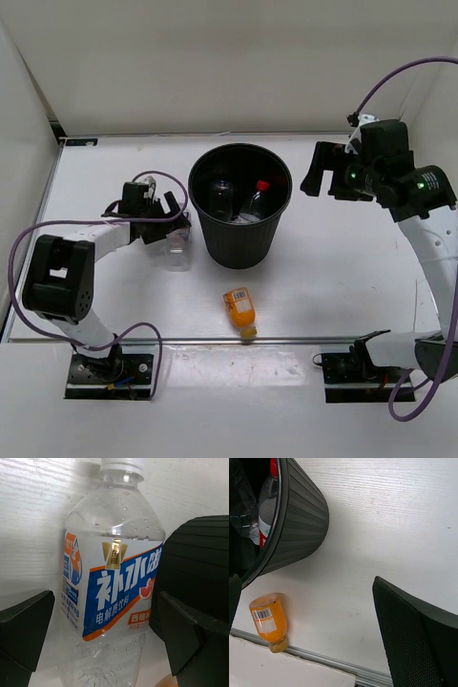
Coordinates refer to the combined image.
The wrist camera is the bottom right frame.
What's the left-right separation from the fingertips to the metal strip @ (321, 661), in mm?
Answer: right 19 millimetres
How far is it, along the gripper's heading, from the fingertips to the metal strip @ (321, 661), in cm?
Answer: 4.0 centimetres
